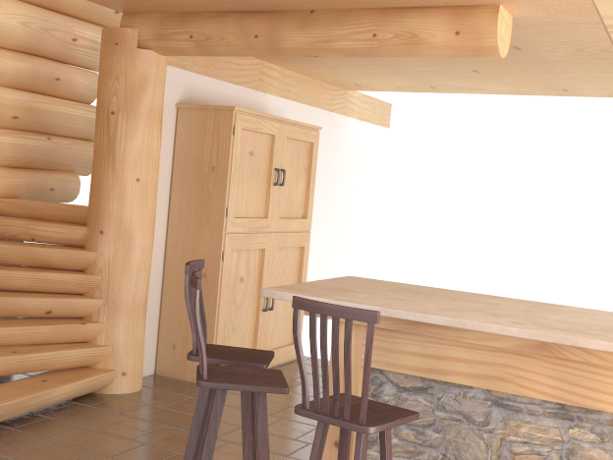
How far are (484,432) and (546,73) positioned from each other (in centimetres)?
516

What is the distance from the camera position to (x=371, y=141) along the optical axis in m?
12.1

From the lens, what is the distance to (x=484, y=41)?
18.6ft

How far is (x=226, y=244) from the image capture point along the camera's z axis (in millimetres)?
7436

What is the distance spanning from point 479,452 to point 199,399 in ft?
4.72

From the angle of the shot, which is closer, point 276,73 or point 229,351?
point 229,351

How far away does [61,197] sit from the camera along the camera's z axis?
8.13m

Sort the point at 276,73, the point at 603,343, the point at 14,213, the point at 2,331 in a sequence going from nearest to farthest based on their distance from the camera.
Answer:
the point at 603,343 → the point at 2,331 → the point at 14,213 → the point at 276,73

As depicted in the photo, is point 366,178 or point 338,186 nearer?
point 338,186

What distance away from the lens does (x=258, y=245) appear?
26.2 ft

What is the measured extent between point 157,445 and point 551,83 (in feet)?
18.4

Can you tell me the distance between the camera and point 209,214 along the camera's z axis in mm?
7460

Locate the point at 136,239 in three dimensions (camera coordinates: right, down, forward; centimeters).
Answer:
(-137, 8, 693)

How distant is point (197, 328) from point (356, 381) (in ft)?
2.75

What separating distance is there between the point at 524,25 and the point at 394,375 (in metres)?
3.13

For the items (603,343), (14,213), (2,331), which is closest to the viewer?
(603,343)

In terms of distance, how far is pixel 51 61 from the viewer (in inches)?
309

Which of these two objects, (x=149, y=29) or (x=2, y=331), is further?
(x=149, y=29)

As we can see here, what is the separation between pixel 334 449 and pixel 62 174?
4.82 meters

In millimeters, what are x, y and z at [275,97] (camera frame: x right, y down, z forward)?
(-334, -1419, 9317)

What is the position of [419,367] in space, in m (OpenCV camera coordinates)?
(0.52, 0.63, 4.11)

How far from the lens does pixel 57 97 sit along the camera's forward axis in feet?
26.5

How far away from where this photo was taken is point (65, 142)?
808 centimetres
